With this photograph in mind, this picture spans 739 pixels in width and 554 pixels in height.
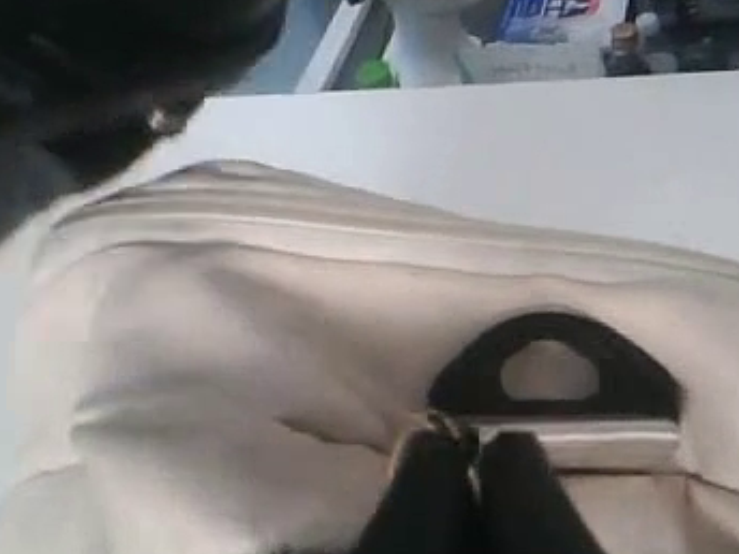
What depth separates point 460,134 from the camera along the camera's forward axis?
0.611m

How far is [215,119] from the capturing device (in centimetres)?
70.4

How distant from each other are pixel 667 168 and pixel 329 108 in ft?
0.758

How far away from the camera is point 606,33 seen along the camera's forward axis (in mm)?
1724

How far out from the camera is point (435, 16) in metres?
1.707

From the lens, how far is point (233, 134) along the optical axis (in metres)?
0.685

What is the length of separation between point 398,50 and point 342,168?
118.5 centimetres

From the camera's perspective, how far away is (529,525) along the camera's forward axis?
0.094 meters

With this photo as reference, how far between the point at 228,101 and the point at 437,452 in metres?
0.629

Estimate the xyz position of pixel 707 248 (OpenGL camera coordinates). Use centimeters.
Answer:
(16.0, 1.3, -48.8)

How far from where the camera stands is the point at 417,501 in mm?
99

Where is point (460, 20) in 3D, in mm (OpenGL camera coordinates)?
(153, 433, -1758)

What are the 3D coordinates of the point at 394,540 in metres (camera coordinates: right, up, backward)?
(0.002, -0.023, -0.092)

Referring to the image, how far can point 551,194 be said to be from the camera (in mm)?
548

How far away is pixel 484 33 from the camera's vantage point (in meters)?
1.843
